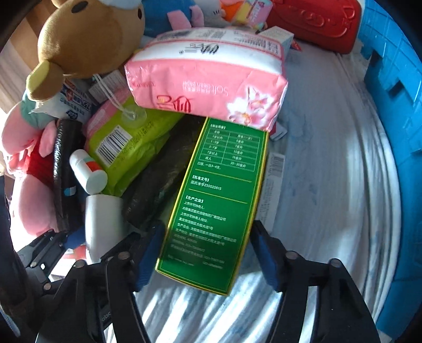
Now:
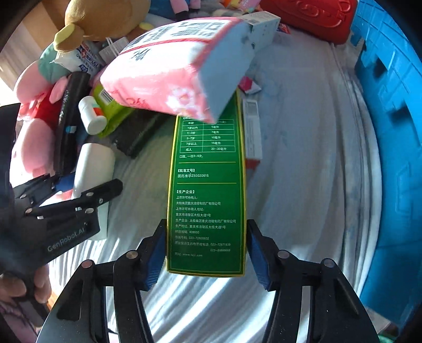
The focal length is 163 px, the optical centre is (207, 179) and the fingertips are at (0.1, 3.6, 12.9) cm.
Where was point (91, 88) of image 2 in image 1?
[85, 138]
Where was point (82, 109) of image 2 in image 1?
[75, 165]
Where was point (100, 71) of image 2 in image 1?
[94, 114]
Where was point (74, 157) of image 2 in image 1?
[80, 219]
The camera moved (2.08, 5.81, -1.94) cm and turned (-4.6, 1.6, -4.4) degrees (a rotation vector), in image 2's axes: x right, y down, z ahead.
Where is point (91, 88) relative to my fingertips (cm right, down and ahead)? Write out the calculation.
Match in image 1: (85, 138)
Lens distortion: too large to triangulate
Estimated depth ≈ 15.7 cm
Right of the camera ≈ -16.3 cm
Down from the camera ≈ -12.9 cm
From the fingertips = (right, down, depth) − fingertips = (-16.3, -12.9, 15.7) − (0.1, 3.6, 12.9) = (-16.4, -16.5, 2.8) cm
Between the fingers? no
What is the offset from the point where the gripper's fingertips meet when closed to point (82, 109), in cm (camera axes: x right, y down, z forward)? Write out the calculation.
Match in image 1: (75, 165)
Lens distortion: too large to triangulate
Estimated depth ≈ 14.2 cm
Right of the camera ≈ -15.4 cm
Down from the camera ≈ -8.7 cm
From the fingertips = (right, down, depth) − fingertips = (-15.4, -8.7, 14.2) − (0.1, 3.6, 12.9) = (-15.5, -12.3, 1.3) cm
Between the fingers? no
